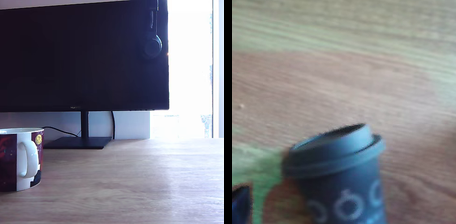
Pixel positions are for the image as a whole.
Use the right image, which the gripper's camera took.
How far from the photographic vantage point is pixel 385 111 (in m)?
0.156

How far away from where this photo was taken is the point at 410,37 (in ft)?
0.535

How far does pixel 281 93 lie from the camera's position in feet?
0.491

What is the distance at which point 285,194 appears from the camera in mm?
144

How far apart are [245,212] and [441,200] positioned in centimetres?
7.9

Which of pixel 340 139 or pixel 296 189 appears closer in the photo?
pixel 340 139

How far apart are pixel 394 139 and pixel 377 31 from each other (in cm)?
4.7

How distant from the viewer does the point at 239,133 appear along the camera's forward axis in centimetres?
14.4

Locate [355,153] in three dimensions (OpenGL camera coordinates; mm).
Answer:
(4, -13, -116)

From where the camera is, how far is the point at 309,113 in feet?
0.493

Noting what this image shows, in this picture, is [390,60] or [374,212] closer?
[374,212]

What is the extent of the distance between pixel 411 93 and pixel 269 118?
61 mm

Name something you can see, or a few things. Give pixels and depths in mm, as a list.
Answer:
- coffee capsule (342,192): 116 mm

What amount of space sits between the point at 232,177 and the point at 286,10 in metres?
0.072

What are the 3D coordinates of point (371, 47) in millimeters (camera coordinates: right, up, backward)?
(12, 28, -159)

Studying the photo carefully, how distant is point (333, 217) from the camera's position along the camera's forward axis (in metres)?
0.117

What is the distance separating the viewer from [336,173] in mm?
114

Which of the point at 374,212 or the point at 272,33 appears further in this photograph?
the point at 272,33
